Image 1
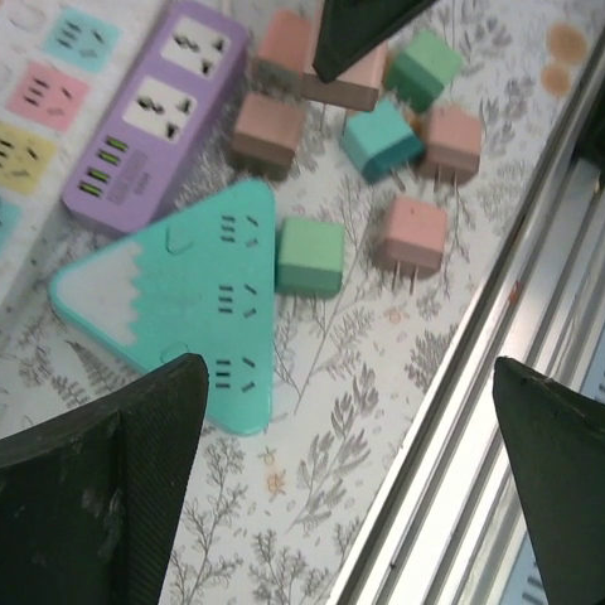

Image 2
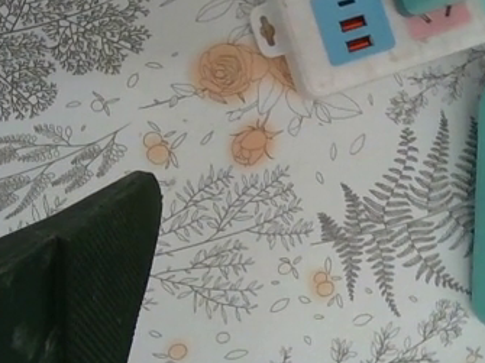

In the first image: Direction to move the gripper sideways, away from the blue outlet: right.
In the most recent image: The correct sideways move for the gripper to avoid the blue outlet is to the left.
